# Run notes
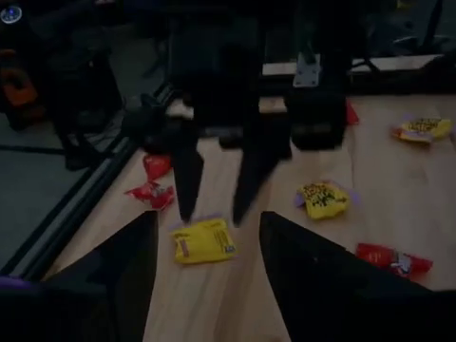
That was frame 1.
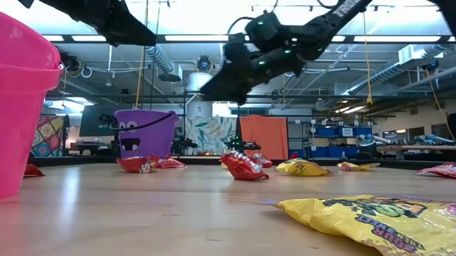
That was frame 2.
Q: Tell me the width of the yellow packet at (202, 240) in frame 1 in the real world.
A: 74 mm
